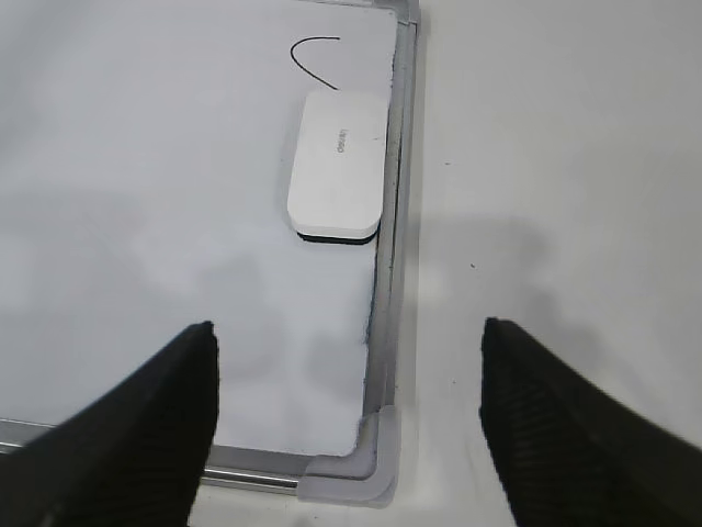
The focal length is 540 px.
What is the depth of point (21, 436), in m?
0.282
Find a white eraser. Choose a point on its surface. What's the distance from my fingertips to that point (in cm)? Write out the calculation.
Where the fingertips would meet: at (348, 356), depth ≈ 12.1 cm
White eraser: at (337, 181), depth ≈ 35.6 cm
Ahead = object depth − fingertip depth = 35.6 − 12.1 = 23.5 cm
Right of the fingertips ≈ -1.0 cm
Down from the fingertips ≈ -6.6 cm
Distance = √(ahead² + right² + down²) = √(23.5² + (-1.0)² + (-6.6)²) = 24.4 cm
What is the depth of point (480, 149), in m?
0.429
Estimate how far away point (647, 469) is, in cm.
6.7
